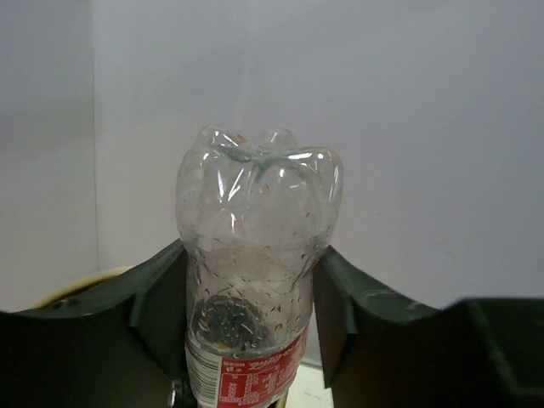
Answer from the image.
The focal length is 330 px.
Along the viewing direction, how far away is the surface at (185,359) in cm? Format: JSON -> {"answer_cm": 13}
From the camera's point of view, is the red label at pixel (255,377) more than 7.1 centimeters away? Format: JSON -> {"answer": true}
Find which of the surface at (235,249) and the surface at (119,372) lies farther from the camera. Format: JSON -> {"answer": "surface at (235,249)"}
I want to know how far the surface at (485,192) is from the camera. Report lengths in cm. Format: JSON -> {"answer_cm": 49}
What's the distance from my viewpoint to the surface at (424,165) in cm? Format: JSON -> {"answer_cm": 49}
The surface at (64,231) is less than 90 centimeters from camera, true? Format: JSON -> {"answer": true}
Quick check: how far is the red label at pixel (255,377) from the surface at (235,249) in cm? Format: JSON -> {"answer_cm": 5}
